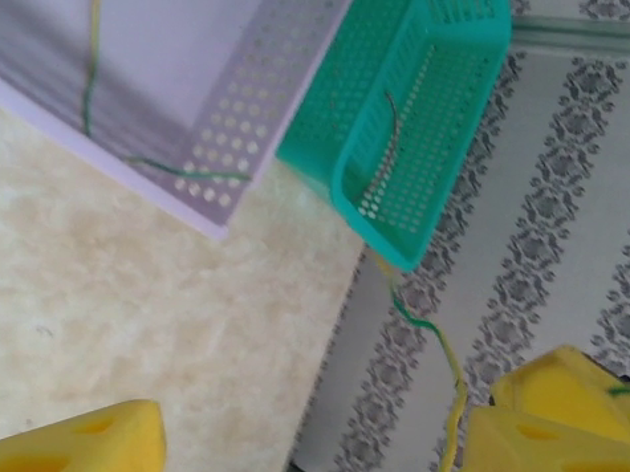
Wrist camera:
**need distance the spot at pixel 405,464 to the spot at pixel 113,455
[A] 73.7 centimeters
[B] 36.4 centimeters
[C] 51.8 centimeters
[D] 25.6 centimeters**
A

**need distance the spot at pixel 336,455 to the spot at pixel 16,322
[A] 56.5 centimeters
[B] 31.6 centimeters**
A

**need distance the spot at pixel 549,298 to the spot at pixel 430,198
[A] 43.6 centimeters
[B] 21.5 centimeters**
B

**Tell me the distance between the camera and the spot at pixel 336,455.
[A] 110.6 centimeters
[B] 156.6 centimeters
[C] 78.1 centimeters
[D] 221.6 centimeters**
C

